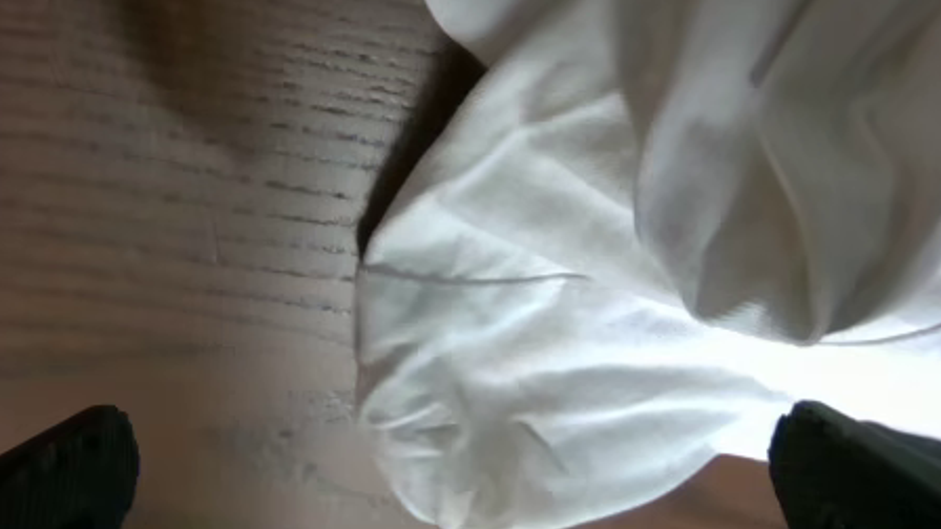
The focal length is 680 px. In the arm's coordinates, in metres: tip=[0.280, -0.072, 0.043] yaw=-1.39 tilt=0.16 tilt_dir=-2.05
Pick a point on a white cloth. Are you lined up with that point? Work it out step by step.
White cloth: pixel (776, 156)
Where the gripper would land: (424, 253)
Gap right in the picture ≈ 0.047 m
Gap up in the picture ≈ 0.035 m
Picture right, in the arm's axes = (cos(yaw), sin(yaw)) = (cos(-1.39), sin(-1.39)) = (0.180, -0.984)
Picture up, in the arm's axes = (-sin(yaw), cos(yaw)) = (0.984, 0.180)
Move = gap right · picture right + gap up · picture up = 0.047 · (0.180, -0.984) + 0.035 · (0.984, 0.180) = (0.043, -0.040) m
Target = tip + move = (0.280, -0.072) + (0.043, -0.040) = (0.323, -0.112) m
Distance to move = √(0.043² + (-0.040)²) = 0.059 m
Lined up (within 0.02 m)? 0.059 ≥ 0.02, so no
